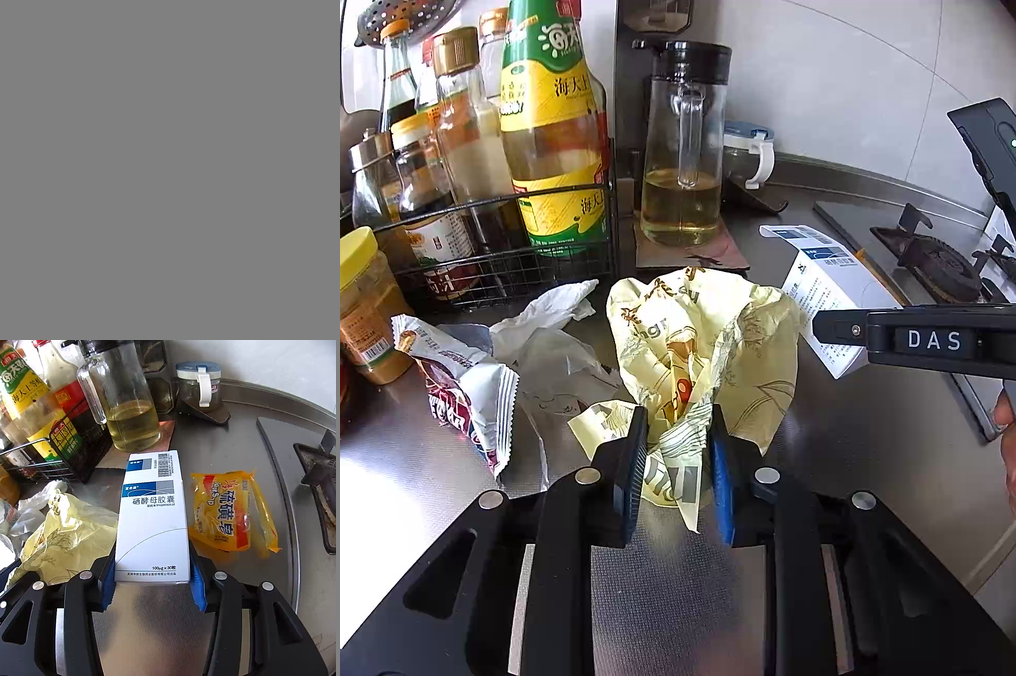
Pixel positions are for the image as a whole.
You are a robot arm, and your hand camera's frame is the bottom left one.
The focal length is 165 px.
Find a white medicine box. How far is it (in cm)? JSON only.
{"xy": [153, 520], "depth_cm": 10.3}
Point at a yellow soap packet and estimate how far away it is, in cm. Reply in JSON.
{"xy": [228, 510], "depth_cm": 13.1}
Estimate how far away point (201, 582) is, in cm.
7.4
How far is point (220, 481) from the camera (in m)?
0.146
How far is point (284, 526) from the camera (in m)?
0.145
